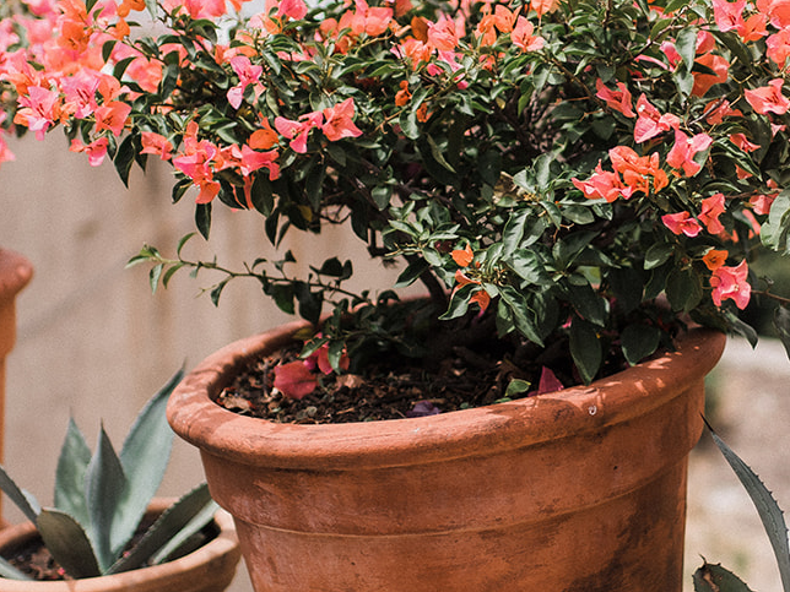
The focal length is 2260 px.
Question: depth from camera for the pot rim near <427, 429>
(A) 2.8 ft
(B) 5.1 ft
Answer: B

Question: what is distance of the surface at <298, 145> to the camera
(A) 5.2 ft
(B) 7.6 ft
Answer: A

Question: The bougainvillea plant near <523, 92> is less than 3 ft from camera, true?
(A) Yes
(B) No
Answer: B

Question: Please determine how far apart the bougainvillea plant near <523, 92> and the surface at <178, 27> are.
(A) 0.8 ft
(B) 1.4 ft
Answer: A

Question: Find out if the surface at <404, 115> is farther than 2.5 ft from the camera
(A) Yes
(B) No
Answer: A

